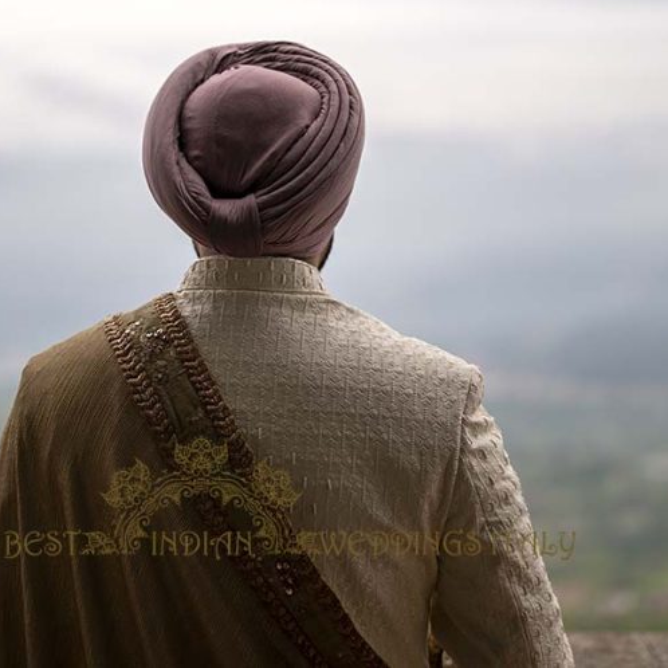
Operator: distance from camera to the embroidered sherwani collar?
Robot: 7.2 ft
